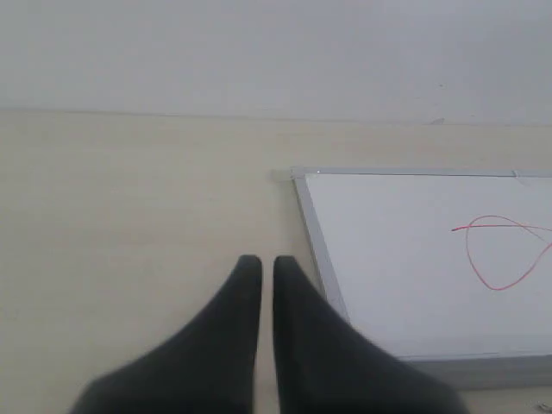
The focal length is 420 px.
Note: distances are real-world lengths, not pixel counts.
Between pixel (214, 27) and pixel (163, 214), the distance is 29.3 cm.
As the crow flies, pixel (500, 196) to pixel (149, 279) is 40.3 cm.
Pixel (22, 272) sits 37.6 cm from the camera.
